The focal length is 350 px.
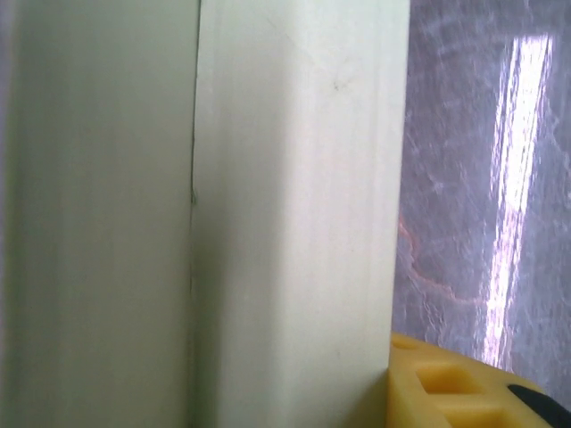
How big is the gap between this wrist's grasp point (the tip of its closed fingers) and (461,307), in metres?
0.124

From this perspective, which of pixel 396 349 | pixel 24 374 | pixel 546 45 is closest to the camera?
pixel 24 374

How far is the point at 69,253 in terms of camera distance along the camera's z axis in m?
0.055

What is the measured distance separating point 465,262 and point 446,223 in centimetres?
2.2

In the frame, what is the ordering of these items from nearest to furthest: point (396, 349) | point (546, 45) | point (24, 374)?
point (24, 374), point (396, 349), point (546, 45)

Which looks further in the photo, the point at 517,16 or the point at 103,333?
the point at 517,16

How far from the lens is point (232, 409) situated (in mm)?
61

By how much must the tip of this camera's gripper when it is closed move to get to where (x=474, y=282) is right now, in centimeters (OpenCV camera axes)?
(9.6, -0.1, 8.2)

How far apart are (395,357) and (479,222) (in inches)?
5.14

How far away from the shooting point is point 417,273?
0.180 meters

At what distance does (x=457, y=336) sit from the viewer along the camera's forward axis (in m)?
0.178

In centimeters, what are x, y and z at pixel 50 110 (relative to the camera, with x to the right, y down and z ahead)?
(-3.5, -1.6, 5.3)

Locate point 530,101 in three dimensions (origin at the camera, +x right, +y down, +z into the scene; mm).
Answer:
(121, -55, 169)

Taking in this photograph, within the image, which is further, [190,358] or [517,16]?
[517,16]

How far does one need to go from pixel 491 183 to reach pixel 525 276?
49mm

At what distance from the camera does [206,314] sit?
0.199 ft

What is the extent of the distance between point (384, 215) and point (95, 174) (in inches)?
1.92

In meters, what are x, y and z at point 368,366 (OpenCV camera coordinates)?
(0.016, 0.027, 0.063)

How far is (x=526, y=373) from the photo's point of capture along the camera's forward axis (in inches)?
6.83

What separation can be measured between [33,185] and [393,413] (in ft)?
0.228

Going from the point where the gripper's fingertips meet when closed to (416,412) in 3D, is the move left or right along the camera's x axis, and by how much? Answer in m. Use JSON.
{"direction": "right", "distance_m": 0.020}

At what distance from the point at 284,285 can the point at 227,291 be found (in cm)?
1.0

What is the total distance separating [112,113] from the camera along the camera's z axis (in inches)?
2.19

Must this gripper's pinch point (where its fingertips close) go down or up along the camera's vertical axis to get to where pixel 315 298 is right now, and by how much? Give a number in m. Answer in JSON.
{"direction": "up", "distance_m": 0.021}

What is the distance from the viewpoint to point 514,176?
17.1cm

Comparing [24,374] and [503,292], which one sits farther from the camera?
[503,292]

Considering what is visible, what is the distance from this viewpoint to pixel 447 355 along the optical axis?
73mm
